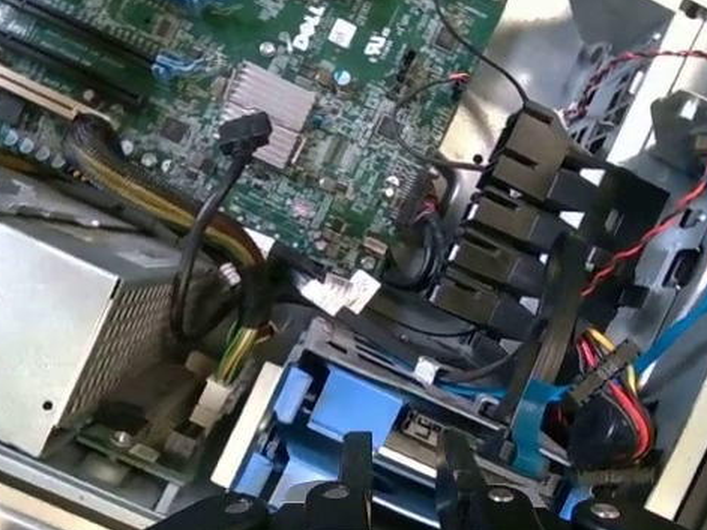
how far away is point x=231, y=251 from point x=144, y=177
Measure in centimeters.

4.7cm

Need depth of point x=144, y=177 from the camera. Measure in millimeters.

248mm

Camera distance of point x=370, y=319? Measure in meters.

0.272m

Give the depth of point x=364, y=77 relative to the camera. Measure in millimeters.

334mm

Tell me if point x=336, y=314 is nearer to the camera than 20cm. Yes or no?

no

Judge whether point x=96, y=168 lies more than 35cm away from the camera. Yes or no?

no

